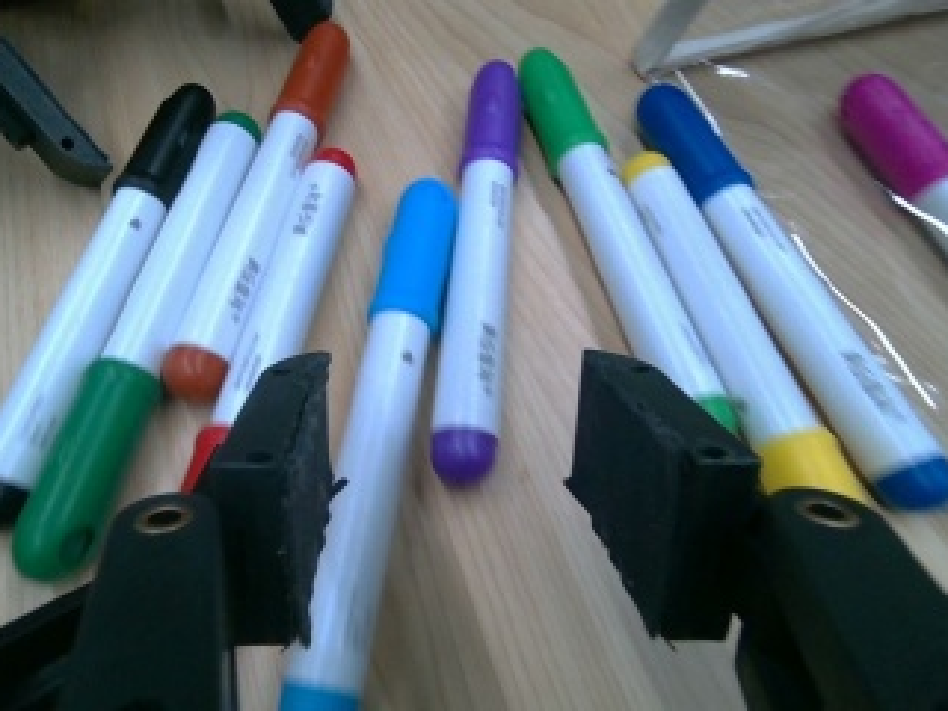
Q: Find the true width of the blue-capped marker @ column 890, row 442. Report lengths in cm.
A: ~1.6 cm
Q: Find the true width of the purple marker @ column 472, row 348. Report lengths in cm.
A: ~1.2 cm
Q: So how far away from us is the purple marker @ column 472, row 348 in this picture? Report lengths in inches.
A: ~5.8 in
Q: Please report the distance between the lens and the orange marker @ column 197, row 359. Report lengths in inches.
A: ~5.8 in
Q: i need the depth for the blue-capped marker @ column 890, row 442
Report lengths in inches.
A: ~5.5 in
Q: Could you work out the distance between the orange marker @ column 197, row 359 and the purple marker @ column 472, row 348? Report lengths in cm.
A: ~6.3 cm
